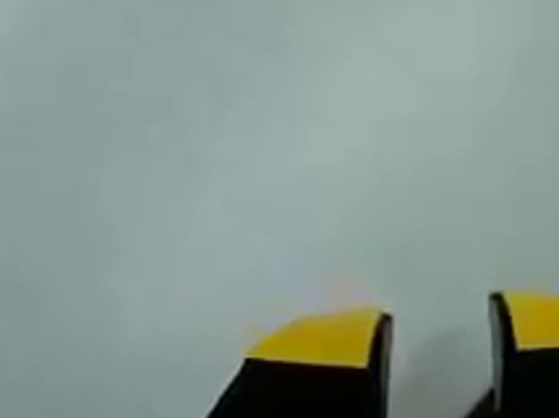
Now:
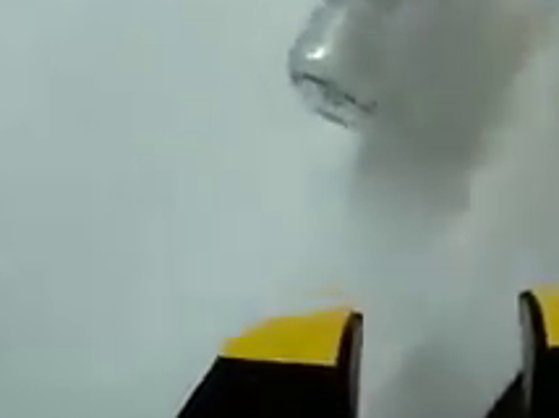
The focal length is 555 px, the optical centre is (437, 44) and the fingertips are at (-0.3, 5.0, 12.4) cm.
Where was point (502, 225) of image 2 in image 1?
[501, 210]
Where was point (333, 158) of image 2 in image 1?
[337, 132]
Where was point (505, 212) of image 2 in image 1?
[505, 198]
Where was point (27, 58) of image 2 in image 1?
[32, 9]
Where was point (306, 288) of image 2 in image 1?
[311, 264]
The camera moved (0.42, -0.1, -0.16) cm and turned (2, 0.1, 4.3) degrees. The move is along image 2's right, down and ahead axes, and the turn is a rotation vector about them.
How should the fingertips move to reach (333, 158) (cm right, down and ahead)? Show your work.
In image 1: (337, 132)
Lens distortion: too large to triangulate
Depth ≈ 17.4 cm
Right of the camera = (x − centre x) × depth ÷ focal length = (333 − 437) × 17.4 ÷ 555 = -3.3 cm
Down from the camera = (y − centre y) × depth ÷ focal length = (158 − 44) × 17.4 ÷ 555 = 3.6 cm
Offset = (right, down, depth) − fingertips = (-3.3, 3.6, 17.4) − (-0.3, 5.0, 12.4) = (-3.0, -1.4, 5.0) cm
Between the fingers? no
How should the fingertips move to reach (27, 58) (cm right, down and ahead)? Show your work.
In image 1: (32, 9)
Lens distortion: too large to triangulate
Depth ≈ 20.3 cm
Right of the camera ≈ -18.8 cm
Down from the camera ≈ 0.6 cm
Offset = (right, down, depth) − fingertips = (-18.8, 0.6, 20.3) − (-0.3, 5.0, 12.4) = (-18.5, -4.4, 7.9) cm
Between the fingers? no
